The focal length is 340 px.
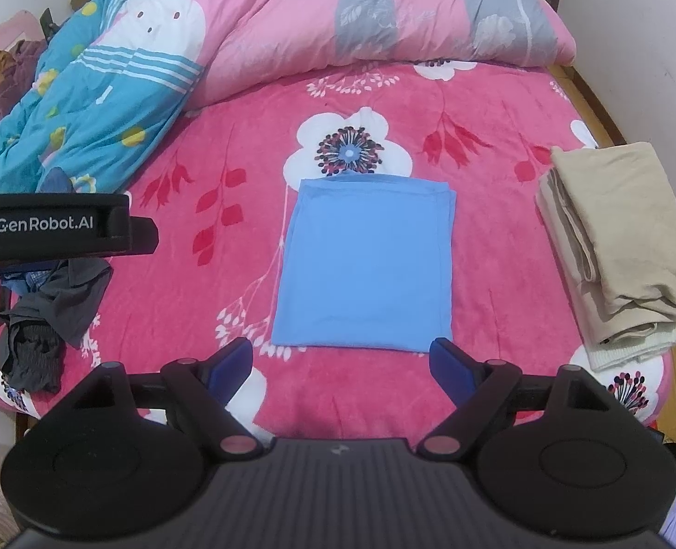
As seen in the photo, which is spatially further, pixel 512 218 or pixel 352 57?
pixel 352 57

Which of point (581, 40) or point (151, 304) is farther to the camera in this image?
point (581, 40)

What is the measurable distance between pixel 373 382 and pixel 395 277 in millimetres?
146

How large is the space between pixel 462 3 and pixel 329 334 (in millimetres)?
752

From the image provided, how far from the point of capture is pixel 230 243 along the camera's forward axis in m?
0.56

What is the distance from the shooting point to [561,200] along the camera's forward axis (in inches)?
16.03

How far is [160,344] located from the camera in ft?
1.63

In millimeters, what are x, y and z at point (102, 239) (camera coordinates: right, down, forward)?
(-70, -10, 87)

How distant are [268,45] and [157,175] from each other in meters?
0.36

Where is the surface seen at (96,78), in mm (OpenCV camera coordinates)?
(-591, -470, 595)

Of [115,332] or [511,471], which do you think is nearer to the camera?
[511,471]

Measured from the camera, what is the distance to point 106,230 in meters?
0.09

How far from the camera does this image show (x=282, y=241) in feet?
1.77

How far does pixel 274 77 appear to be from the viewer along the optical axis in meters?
0.68

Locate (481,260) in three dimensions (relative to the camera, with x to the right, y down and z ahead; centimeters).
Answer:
(21.0, -2.0, 48.1)

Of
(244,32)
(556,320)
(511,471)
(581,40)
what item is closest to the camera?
(511,471)

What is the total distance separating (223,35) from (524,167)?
685 millimetres

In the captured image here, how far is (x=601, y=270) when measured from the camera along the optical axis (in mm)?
324

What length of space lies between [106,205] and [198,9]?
31.27 inches

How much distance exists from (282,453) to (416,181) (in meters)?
0.53

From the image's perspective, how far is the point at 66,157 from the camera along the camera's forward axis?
1.890ft

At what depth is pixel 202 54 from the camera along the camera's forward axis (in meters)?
0.61

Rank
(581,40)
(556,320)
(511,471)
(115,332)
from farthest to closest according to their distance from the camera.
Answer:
(581,40) → (115,332) → (556,320) → (511,471)
